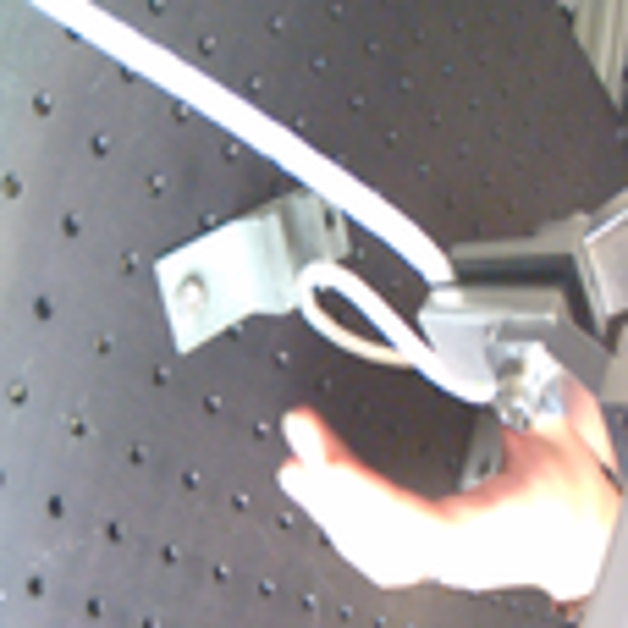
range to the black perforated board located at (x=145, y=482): 8.5 inches
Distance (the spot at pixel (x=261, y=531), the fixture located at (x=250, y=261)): 3.5 inches
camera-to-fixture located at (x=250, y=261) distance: 9.0 inches
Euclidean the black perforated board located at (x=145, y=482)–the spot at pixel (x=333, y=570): 4.0 inches
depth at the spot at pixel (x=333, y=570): 10.6 inches
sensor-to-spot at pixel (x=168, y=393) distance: 8.7 inches
